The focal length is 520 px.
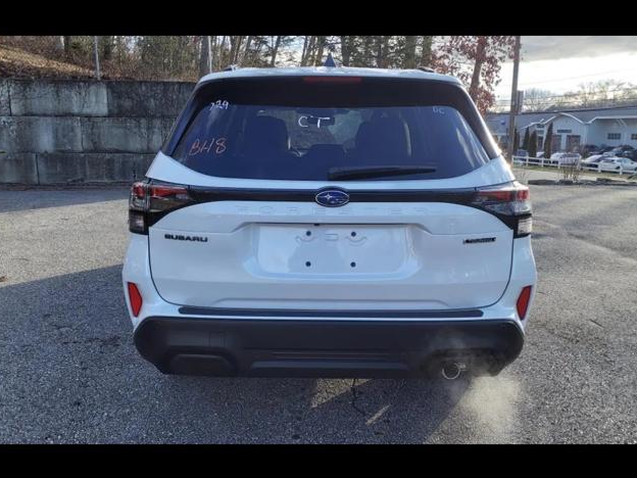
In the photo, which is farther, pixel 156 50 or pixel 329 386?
pixel 156 50

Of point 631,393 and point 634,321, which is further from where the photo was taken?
point 634,321

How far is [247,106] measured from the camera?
2.55 meters

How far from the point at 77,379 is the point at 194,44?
13.5m

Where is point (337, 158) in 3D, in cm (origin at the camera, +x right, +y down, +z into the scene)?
(9, -37, 238)

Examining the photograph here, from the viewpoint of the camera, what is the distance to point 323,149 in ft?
7.99

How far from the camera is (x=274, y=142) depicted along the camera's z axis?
2.51m

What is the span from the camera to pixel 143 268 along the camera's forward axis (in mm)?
2428

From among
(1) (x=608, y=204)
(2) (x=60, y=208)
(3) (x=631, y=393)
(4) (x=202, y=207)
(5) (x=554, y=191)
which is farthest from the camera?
(5) (x=554, y=191)

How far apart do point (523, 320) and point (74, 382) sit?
2.65 metres

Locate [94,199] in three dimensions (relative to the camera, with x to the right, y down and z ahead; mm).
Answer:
(-4436, -778, 10329)

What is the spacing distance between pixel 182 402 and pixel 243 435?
0.50 meters

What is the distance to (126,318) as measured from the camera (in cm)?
427

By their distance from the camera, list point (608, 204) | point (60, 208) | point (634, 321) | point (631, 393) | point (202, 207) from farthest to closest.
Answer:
point (608, 204), point (60, 208), point (634, 321), point (631, 393), point (202, 207)

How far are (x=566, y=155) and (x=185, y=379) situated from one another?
125 ft

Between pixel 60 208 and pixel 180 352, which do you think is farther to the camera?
pixel 60 208

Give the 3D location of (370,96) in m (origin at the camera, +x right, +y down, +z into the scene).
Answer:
(0.25, -0.69, 2.55)

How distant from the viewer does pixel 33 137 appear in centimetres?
1173

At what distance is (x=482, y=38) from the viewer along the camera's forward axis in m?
12.5

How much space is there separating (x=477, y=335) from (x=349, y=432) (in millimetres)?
915

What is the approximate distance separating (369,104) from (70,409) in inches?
91.9

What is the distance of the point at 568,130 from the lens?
209 feet

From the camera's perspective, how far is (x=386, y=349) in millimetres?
2351
